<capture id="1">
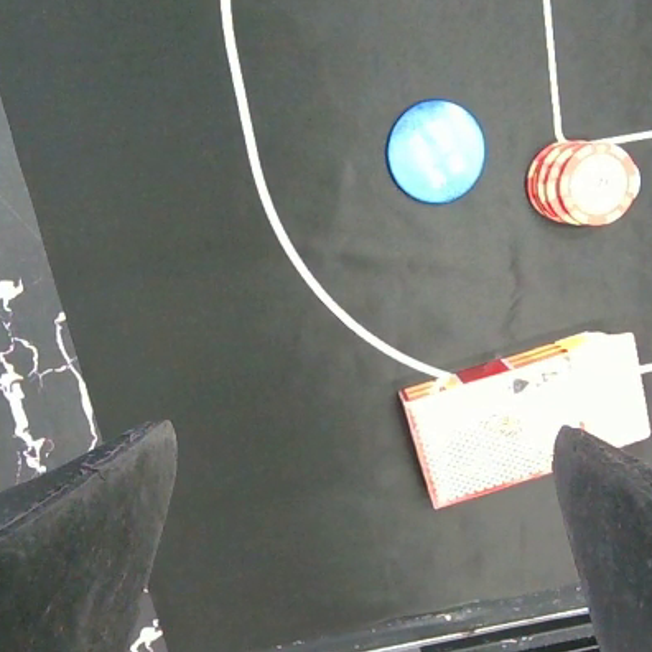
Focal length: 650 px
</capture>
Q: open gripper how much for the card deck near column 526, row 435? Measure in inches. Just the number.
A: 2.6
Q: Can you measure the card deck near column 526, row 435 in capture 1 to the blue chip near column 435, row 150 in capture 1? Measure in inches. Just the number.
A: 6.1
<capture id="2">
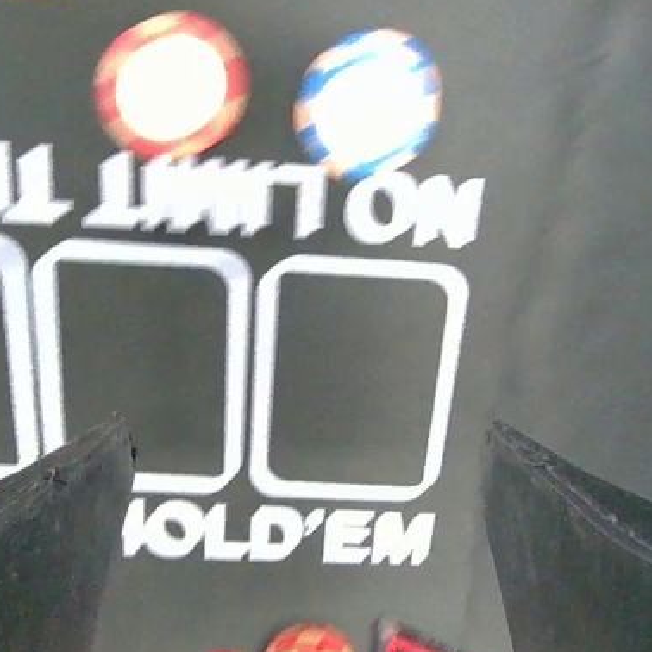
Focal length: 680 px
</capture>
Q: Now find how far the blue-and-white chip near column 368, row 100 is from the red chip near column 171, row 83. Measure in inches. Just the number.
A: 2.3
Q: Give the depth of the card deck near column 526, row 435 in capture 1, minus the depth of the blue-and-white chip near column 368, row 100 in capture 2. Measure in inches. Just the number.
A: 5.4
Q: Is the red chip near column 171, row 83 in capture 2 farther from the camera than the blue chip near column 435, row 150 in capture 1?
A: no
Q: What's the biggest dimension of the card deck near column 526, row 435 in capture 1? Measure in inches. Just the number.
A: 5.0
